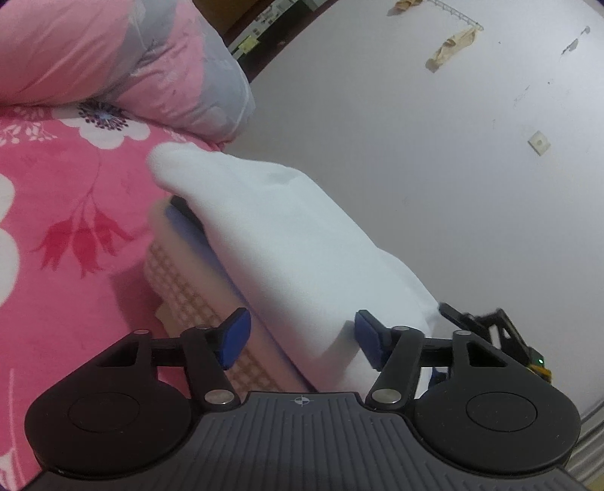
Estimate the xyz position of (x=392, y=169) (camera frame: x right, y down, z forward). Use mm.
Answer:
(377, -338, 1130)

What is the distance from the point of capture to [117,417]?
0.04m

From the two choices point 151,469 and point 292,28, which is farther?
point 292,28

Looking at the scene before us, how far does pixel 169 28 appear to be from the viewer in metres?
0.37

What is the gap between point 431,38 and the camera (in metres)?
0.99

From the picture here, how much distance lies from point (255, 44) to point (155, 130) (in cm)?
216.6

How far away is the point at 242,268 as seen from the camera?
165mm

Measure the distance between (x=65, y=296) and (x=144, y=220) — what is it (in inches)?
6.94

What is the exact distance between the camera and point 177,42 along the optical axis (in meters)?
0.42

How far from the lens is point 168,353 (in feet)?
0.27

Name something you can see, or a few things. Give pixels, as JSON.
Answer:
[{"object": "bed", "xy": [56, 189]}]

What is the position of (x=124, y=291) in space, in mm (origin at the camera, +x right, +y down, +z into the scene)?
(-206, 48, 274)

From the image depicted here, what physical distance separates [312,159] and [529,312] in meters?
1.20

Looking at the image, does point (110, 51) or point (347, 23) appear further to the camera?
point (347, 23)

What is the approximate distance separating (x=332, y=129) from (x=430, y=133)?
473mm

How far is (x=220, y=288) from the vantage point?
20.5 centimetres

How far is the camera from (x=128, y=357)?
0.249ft

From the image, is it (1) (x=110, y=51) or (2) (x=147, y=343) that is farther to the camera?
(1) (x=110, y=51)
